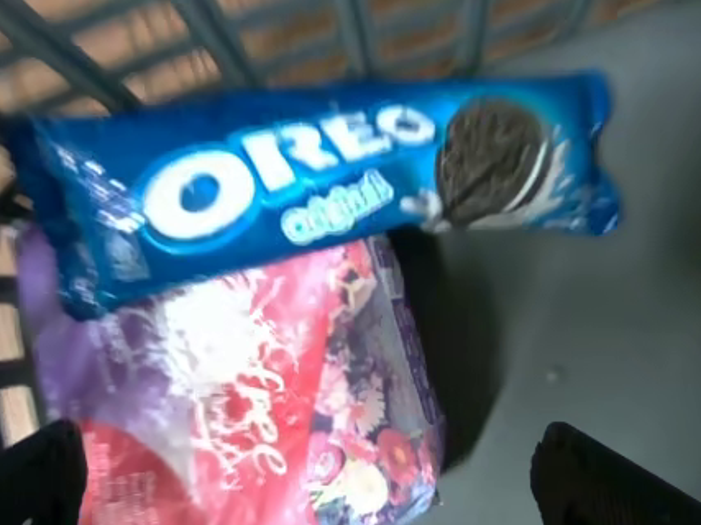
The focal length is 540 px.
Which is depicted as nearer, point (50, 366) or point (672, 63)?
point (50, 366)

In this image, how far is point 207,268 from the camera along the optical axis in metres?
0.149

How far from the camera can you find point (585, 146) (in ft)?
0.617

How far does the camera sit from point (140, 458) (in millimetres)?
157

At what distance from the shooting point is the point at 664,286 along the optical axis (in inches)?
7.79

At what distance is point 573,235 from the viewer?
0.202 m

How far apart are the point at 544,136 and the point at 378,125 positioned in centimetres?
5.7

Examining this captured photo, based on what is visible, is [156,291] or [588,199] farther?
[588,199]

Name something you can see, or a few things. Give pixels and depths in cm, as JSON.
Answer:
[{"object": "purple packet", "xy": [253, 396], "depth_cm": 15.8}, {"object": "Oreo pack", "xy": [319, 174], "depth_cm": 14.7}]

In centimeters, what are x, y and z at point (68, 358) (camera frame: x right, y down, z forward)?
(-9.2, 3.1, 16.5)

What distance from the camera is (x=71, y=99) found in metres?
0.142

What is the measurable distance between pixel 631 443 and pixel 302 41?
17.5 cm

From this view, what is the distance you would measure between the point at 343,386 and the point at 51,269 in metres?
0.098

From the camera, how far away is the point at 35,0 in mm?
107

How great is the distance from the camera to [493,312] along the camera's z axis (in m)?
0.203

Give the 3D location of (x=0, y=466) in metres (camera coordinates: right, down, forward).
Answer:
(-0.049, 0.029, 0.070)

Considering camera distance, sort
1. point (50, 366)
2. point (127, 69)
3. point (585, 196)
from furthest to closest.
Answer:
point (585, 196) > point (50, 366) > point (127, 69)

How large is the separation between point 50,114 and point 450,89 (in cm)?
12.1
